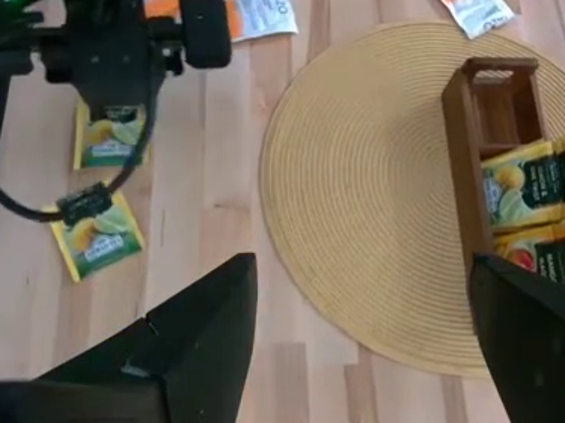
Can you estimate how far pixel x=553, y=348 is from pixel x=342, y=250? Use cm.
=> 36.6
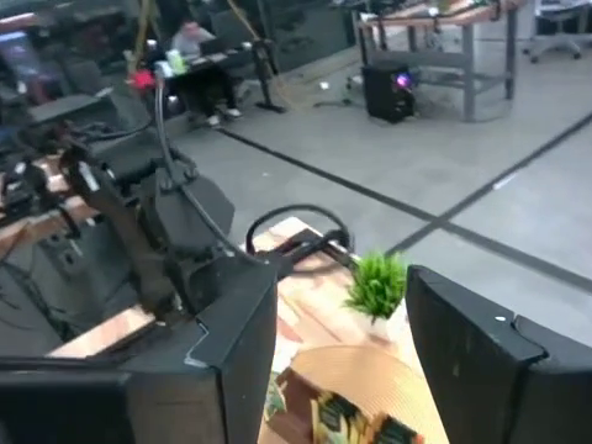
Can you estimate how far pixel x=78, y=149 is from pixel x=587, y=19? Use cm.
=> 535.7
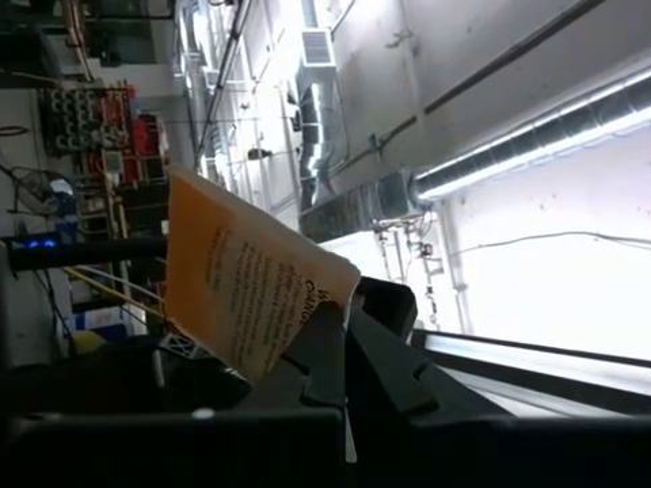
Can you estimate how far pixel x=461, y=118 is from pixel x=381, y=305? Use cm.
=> 299.7
